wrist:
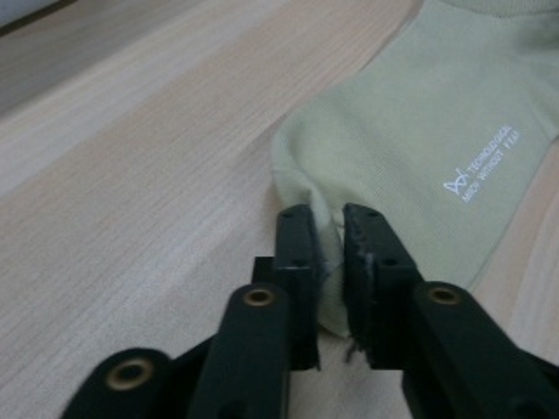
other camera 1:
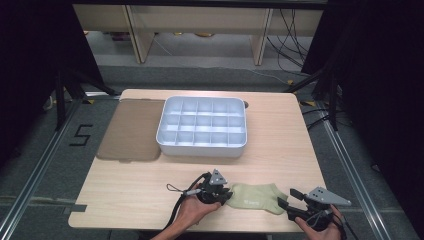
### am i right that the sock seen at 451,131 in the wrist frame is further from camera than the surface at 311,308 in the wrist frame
Yes

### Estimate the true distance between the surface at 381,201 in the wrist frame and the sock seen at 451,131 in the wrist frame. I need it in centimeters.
4.8 cm

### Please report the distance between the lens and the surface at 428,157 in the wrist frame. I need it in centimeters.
12.4 cm

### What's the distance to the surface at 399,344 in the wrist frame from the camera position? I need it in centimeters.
7.2 cm

